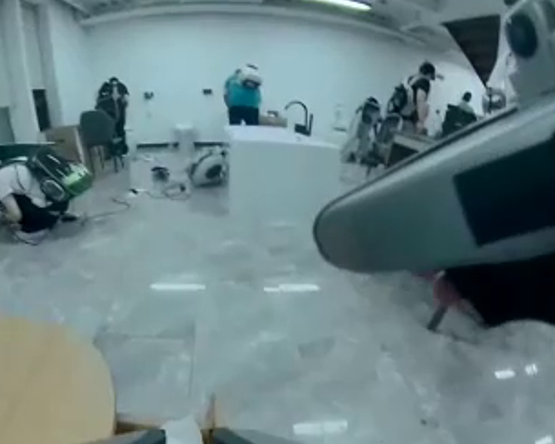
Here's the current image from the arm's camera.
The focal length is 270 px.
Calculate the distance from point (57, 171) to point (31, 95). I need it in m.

2.29 m

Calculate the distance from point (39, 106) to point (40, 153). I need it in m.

2.62 m

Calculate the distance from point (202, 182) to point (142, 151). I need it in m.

2.51 m

